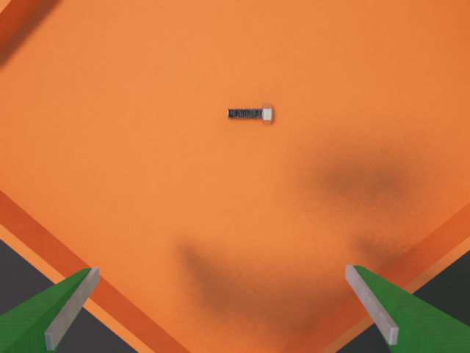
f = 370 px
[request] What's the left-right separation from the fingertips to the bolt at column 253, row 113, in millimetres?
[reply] The horizontal offset in the image from the tool tip to the bolt at column 253, row 113 is 16 mm to the right.
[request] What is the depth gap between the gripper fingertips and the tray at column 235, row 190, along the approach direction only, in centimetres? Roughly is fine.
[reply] The axial distance from the jaws to the tray at column 235, row 190 is 8 cm.
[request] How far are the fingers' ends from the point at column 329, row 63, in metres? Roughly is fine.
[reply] Straight-line range from the fingertips to the point at column 329, row 63: 0.12 m.
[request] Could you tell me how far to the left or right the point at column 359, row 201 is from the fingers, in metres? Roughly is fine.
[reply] The lateral shift required before the jaws line up with the point at column 359, row 201 is 0.08 m to the right.
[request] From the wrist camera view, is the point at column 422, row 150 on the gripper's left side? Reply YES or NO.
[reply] NO
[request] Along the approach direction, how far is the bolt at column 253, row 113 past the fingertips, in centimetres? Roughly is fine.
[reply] Moving straight along its axis, the tool tip reaches the level of the bolt at column 253, row 113 after 7 cm.
